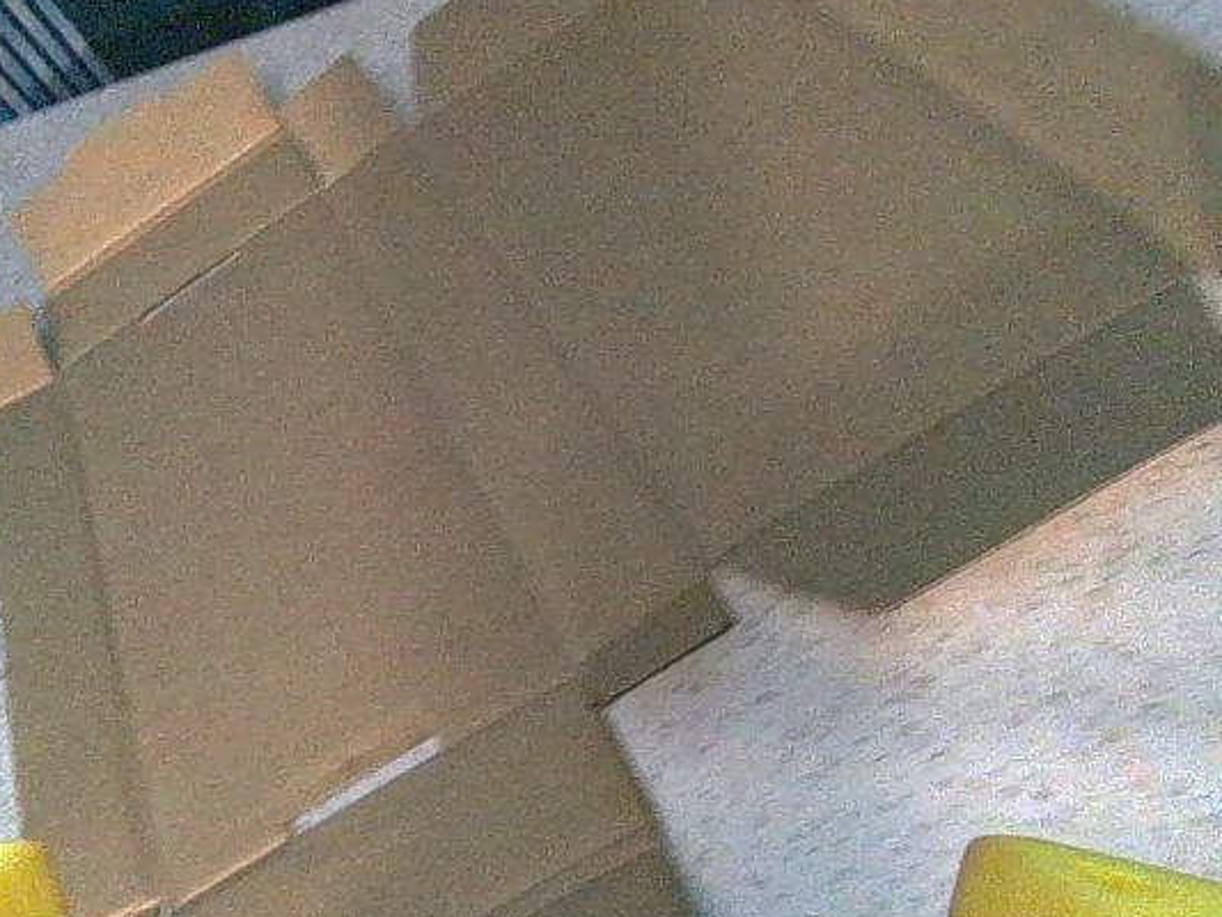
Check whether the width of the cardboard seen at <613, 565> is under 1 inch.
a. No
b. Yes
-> a.
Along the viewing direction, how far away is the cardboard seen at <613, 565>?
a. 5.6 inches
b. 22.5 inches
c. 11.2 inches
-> c.
